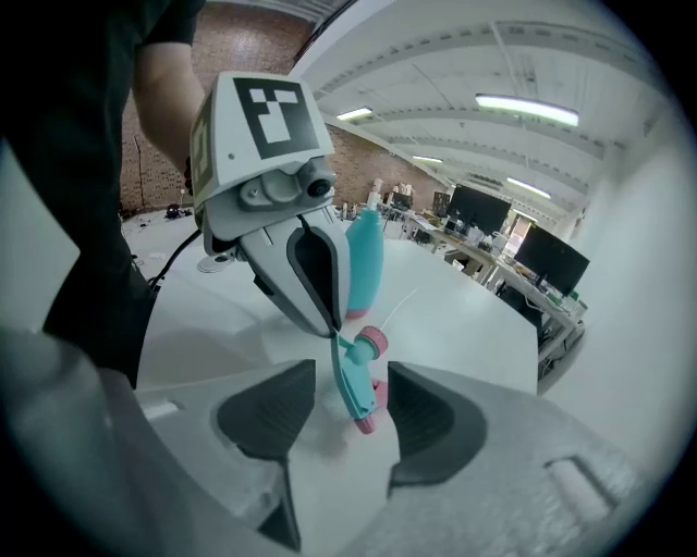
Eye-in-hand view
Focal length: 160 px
1. What's the depth of the spot at pixel [296, 163] in this frame?
roughly 10.8 cm
2. How far does the camera sit from the spot at pixel [321, 242]?
roughly 14.4 cm
3. Is the spot at pixel [276, 342] nearer to the point the photo was taken from than the spot at pixel [341, 169]?
yes
4. From this vantage point, how far off is the spot at pixel [381, 162]?
roughly 461.2 cm
5. Depth reading at the spot at pixel [320, 199]?
roughly 13.4 cm
